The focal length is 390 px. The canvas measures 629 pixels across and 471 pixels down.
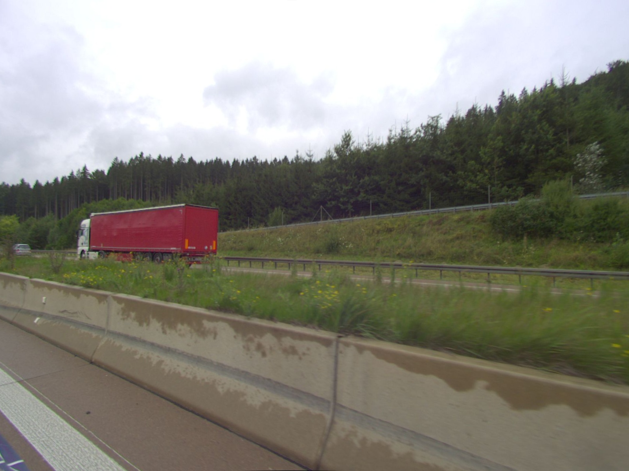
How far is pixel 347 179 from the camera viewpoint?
4466cm

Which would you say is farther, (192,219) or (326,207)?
(326,207)

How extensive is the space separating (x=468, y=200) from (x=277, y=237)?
18.5m

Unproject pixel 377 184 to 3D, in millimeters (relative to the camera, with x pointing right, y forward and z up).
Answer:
(6575, 41716, 5268)

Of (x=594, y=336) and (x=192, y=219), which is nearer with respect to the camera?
(x=594, y=336)

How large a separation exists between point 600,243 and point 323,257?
1761 cm

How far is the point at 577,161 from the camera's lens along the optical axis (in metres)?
31.1

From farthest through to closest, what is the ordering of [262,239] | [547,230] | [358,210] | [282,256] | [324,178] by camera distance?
[358,210], [324,178], [262,239], [282,256], [547,230]

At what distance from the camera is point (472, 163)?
118ft

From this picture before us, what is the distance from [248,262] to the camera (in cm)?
2986

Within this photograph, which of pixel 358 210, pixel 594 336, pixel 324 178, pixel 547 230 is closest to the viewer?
pixel 594 336

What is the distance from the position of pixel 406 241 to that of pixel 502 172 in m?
13.4

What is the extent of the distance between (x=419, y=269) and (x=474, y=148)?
878 inches

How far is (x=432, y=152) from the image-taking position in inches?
1676

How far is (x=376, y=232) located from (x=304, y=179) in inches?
752

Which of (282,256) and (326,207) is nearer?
(282,256)

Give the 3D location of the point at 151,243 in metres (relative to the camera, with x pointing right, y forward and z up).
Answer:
(-10.85, 25.59, -0.51)

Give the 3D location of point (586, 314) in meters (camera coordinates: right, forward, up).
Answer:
(1.71, 2.57, -0.48)

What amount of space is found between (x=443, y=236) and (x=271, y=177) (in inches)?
1103

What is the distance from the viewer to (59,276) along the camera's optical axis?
7927 millimetres

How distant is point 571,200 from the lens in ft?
80.8

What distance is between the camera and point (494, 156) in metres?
36.4

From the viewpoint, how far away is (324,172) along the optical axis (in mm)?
42629
